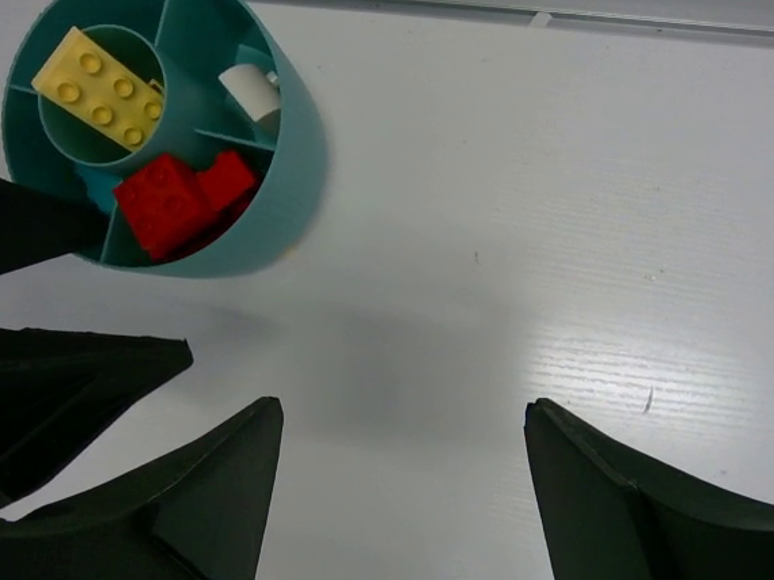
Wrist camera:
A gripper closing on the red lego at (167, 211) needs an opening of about 3.7 cm.
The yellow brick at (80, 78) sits 23.3 cm from the camera.
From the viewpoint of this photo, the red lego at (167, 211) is 24.4 cm away.
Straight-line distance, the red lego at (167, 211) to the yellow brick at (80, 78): 6.7 cm.
